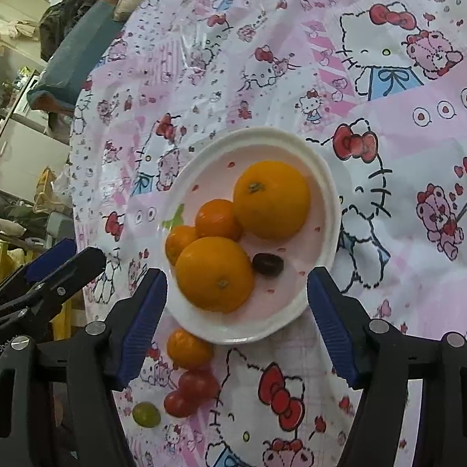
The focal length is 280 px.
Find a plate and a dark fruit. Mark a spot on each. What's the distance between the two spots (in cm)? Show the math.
Plate: pixel (276, 302), depth: about 21.1 cm
Dark fruit: pixel (266, 263), depth: about 22.1 cm
Gap in the image plane: about 3.1 cm
Depth gap = 22.1 - 21.1 = 1.0 cm
Distance = sqrt(gap in the image plane^2 + depth gap^2) = sqrt(3.1^2 + 1.0^2) = 3.3 cm
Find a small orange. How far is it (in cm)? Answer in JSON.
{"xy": [188, 353], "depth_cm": 22.0}
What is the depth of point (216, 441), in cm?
18.5
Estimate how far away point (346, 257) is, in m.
0.188
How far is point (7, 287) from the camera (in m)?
0.164
